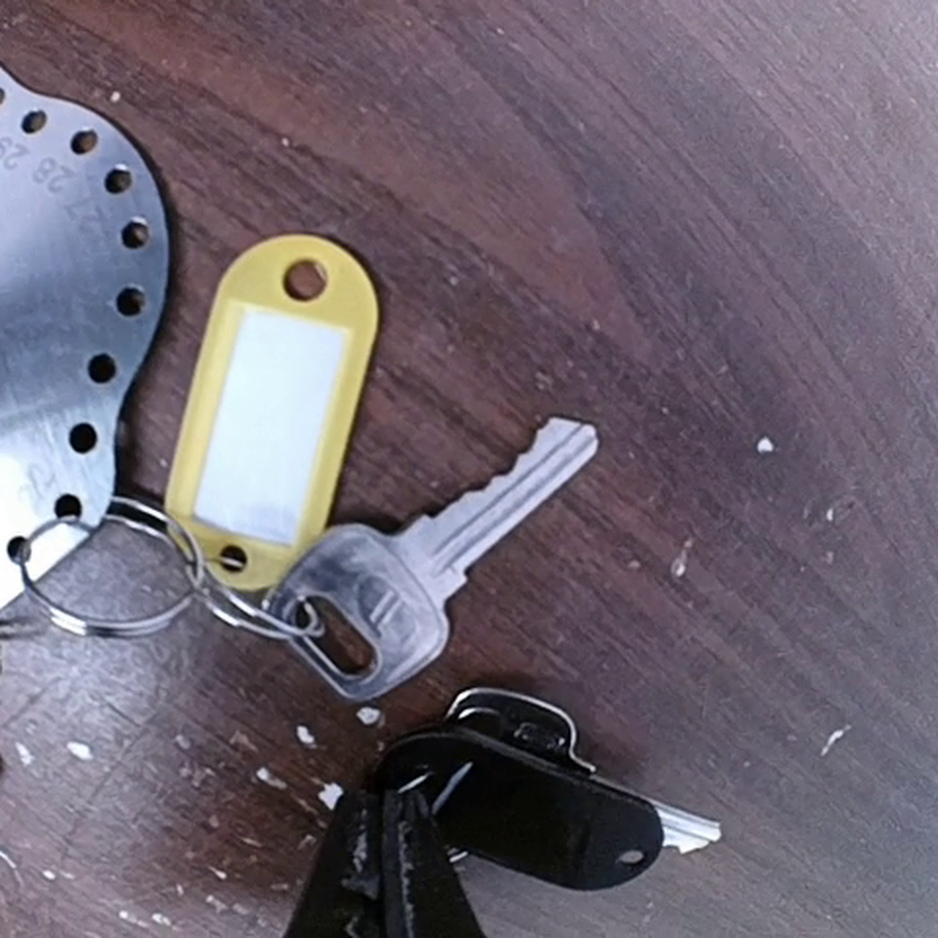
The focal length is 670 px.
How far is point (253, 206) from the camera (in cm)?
8.7
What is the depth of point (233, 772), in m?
0.092
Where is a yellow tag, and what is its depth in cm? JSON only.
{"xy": [282, 360], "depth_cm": 8.7}
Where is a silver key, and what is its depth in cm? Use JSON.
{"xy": [391, 585], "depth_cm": 9.0}
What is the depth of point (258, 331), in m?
0.087
